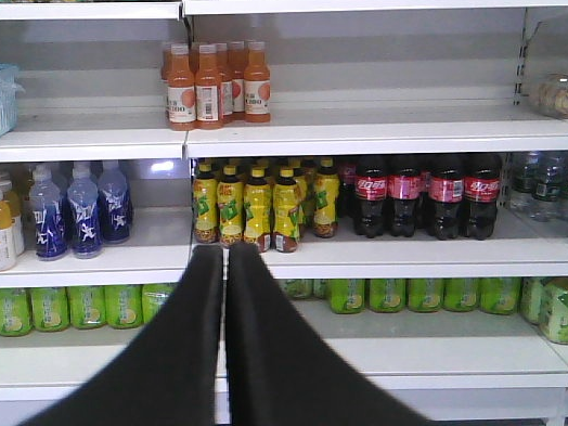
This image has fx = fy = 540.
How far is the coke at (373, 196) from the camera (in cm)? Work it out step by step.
True size ~ 5.9 cm
Opposite edges: (356, 196), (385, 196)
Apparent size = 385 - 356 = 29 px
Depth = focal length * true size / apparent size = 540 * 5.9 / 29 = 109.9 cm
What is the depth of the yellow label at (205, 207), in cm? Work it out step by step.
True size ~ 11.0 cm
Opposite edges: (204, 178), (206, 229)
Apparent size = sqrt((206 - 204)**2 + (229 - 178)**2) = 51 px
Depth = focal length * true size / apparent size = 540 * 11.0 / 51 = 116.5 cm
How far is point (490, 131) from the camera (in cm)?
101.5
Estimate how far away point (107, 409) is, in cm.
6.0
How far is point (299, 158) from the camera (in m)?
1.123
